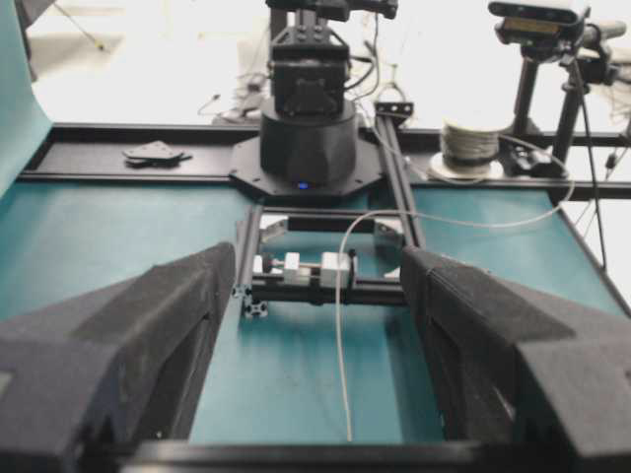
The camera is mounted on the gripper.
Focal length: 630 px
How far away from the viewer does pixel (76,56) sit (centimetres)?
274.1 cm.

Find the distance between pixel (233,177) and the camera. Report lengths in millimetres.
812 mm.

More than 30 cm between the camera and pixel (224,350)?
Yes.

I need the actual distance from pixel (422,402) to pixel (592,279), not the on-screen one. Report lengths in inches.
10.6 in.

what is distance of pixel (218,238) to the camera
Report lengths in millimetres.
703 mm.

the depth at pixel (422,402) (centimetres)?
50.3 cm.

